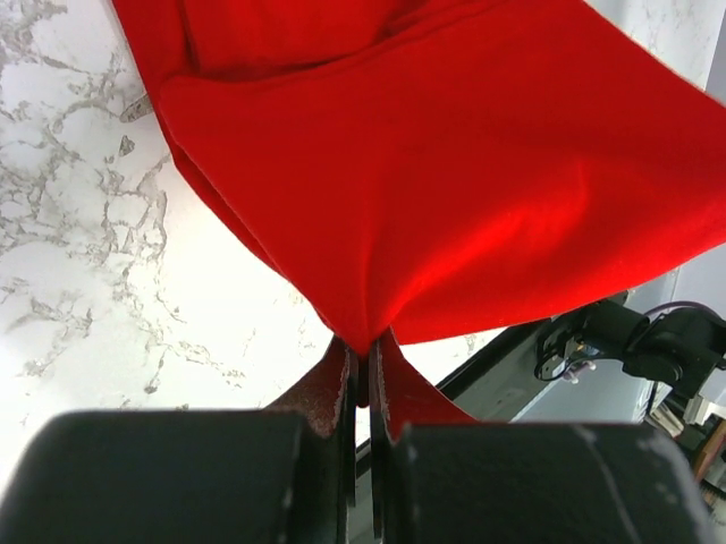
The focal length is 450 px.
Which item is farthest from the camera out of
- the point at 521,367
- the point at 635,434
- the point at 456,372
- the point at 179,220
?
the point at 521,367

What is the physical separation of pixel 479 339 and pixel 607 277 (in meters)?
0.26

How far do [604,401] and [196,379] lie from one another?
74.7 centimetres

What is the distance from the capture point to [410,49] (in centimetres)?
21.5

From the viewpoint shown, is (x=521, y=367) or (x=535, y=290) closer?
(x=535, y=290)

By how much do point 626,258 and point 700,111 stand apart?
0.271 ft

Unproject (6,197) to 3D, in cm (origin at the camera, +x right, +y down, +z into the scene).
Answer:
(-14.2, -3.0, 17.2)

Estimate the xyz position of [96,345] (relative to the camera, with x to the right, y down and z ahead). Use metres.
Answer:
(-0.132, 0.035, 0.213)

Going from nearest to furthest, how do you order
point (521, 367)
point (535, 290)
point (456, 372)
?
point (535, 290)
point (456, 372)
point (521, 367)

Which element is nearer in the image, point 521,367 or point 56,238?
point 56,238

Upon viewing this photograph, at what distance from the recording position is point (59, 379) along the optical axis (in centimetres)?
20.9

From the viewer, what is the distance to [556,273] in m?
0.18

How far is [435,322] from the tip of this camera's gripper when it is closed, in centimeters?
3.7

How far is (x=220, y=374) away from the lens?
0.27 m

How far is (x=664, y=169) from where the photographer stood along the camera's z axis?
0.20 meters

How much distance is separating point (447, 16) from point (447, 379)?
0.32 m

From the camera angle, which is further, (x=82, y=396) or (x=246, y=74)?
(x=82, y=396)

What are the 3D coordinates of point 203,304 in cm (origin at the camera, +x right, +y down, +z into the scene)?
(-9.0, 1.7, 24.1)

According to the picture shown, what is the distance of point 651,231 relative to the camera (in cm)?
18.9

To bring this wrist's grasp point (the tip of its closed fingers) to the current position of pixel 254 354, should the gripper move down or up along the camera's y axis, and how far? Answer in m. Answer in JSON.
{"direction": "down", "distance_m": 0.031}

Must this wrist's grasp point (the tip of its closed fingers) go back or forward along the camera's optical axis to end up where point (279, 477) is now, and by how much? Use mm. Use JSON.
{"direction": "back", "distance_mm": 117}

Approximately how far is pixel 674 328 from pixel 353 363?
0.49 meters

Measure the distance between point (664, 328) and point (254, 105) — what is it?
48.2 cm

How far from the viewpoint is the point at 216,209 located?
212mm

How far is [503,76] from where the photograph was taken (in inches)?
8.49

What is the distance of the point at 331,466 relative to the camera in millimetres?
48

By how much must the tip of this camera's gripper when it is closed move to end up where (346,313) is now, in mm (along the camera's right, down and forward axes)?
(-5, -7, -17)
